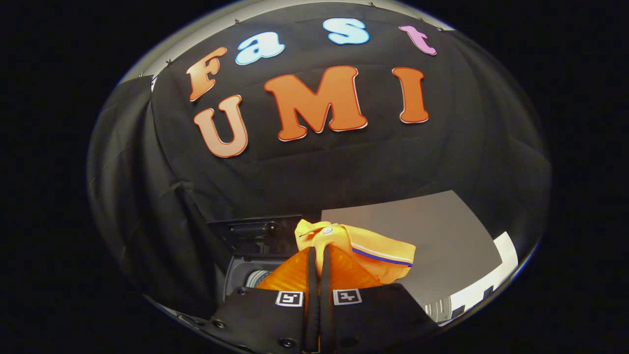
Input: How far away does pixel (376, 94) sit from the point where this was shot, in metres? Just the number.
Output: 0.54
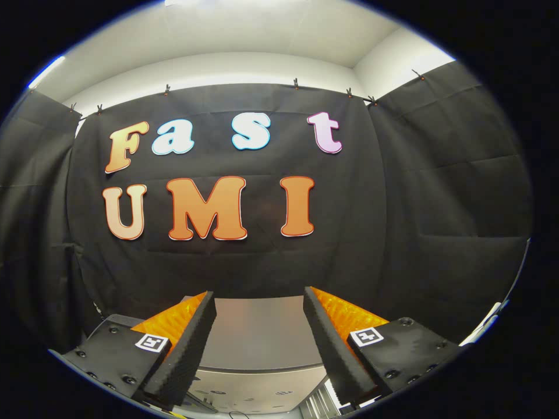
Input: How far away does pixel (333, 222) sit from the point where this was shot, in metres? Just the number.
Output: 0.96
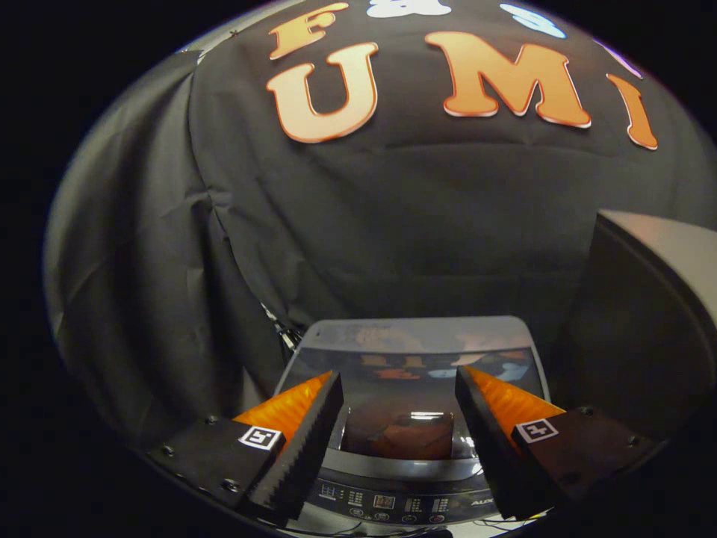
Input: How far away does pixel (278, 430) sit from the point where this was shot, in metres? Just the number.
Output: 0.08
